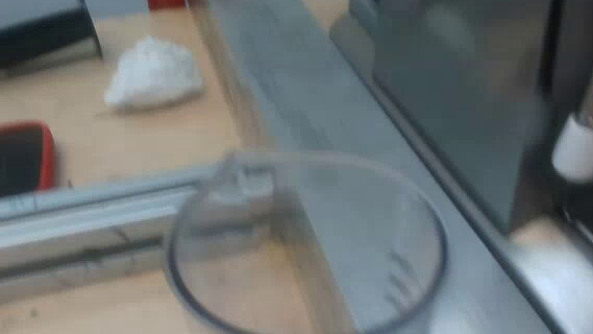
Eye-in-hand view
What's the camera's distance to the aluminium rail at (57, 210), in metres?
0.260m
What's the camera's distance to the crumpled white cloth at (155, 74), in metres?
0.352m
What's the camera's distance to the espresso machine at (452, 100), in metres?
0.226m
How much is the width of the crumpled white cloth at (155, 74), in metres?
0.050m
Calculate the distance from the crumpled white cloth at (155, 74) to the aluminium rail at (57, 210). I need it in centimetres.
12.4cm
